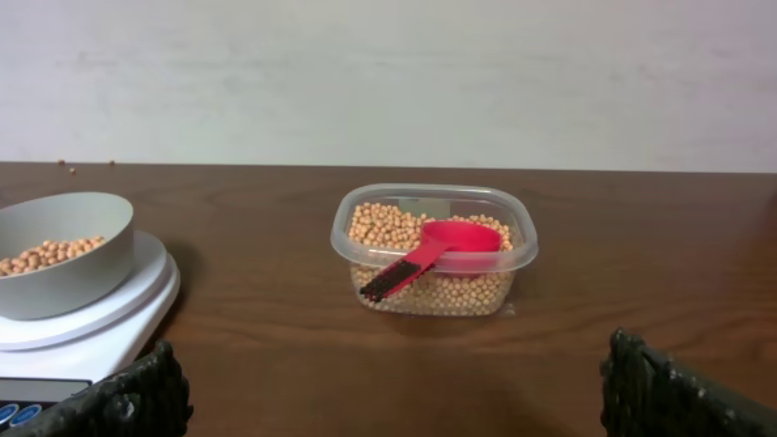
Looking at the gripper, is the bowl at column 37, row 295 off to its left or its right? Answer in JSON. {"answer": "left"}
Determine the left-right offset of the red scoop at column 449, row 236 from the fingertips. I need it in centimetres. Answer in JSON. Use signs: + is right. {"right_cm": 4.7}
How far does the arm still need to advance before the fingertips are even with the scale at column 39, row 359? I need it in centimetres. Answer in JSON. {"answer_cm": 14.8}
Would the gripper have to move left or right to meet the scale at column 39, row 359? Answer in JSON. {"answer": "left"}
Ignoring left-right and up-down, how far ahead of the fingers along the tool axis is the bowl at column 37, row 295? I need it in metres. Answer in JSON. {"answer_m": 0.154}
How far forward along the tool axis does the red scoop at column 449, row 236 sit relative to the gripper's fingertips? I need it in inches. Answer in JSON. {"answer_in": 8.9}
